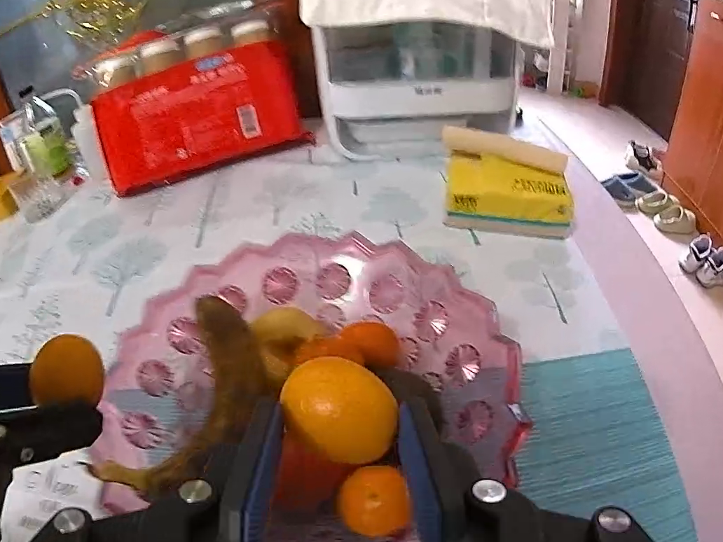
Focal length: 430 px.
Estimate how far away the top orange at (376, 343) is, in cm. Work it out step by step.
Actual span ≈ 4.0 cm
Endpoints: (353, 322), (397, 363)
Apparent span = √((397 − 353)² + (363 − 322)²) = 60 px
Distance = focal length × actual span ÷ apparent span = 430 × 4.0 ÷ 60 = 28.7 cm
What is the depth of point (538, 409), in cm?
28.4
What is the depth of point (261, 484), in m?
0.087
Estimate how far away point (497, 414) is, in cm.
22.8
